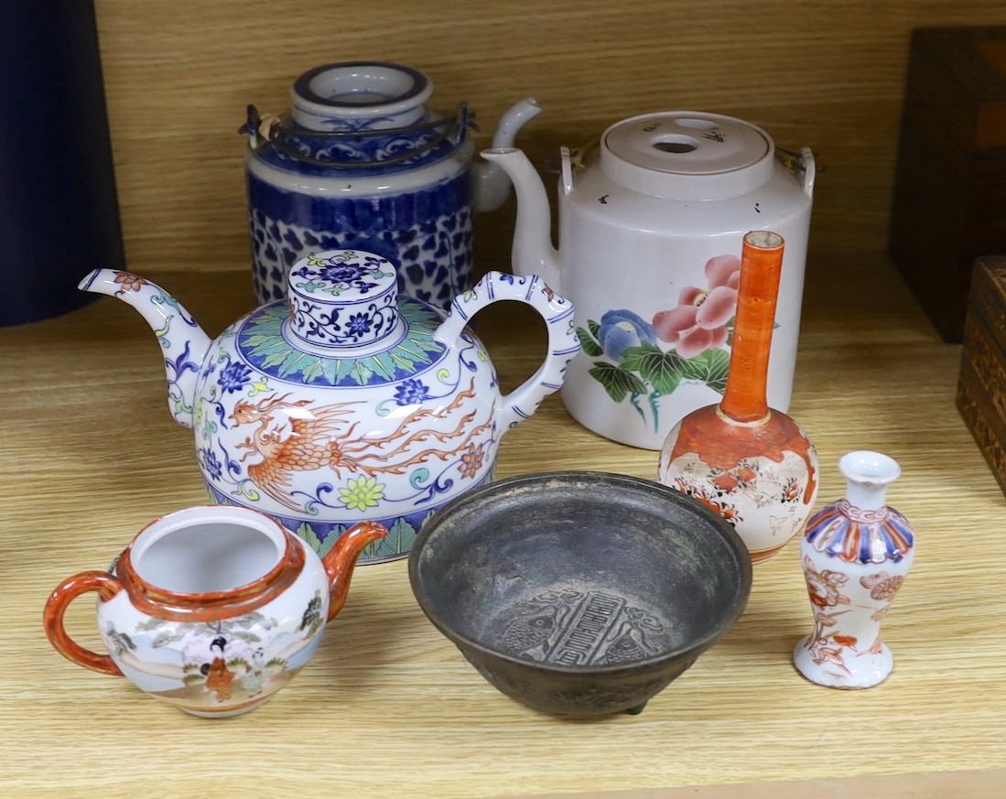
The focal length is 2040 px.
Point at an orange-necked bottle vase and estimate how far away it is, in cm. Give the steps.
Position in the image: (745, 426)
Endpoints: (751, 559), (754, 231)
Apparent span = sqrt((754 - 751)**2 + (559 - 231)**2) = 328 px
Physical span ~ 16.0 cm
Distance = focal length * physical span / apparent span = 2040 * 16.0 / 328 = 99.5 cm
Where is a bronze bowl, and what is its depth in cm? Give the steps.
Position in the image: (580, 586)
Endpoints: (408, 574), (750, 592)
Apparent span = sqrt((750 - 408)**2 + (592 - 574)**2) = 342 px
Physical span ~ 16.3 cm
Distance = focal length * physical span / apparent span = 2040 * 16.3 / 342 = 97.2 cm
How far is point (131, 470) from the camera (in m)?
1.090
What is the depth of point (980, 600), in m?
0.988
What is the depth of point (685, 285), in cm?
104.6
